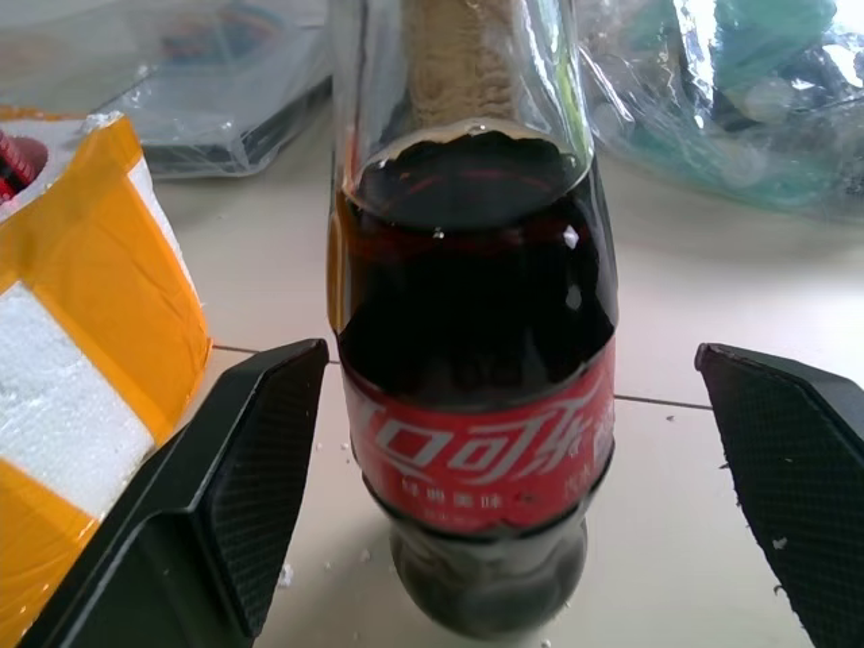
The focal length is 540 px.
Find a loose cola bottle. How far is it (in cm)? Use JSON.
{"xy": [473, 407], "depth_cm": 7.6}
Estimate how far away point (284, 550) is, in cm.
7.6
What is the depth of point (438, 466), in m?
0.08
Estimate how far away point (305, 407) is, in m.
0.09
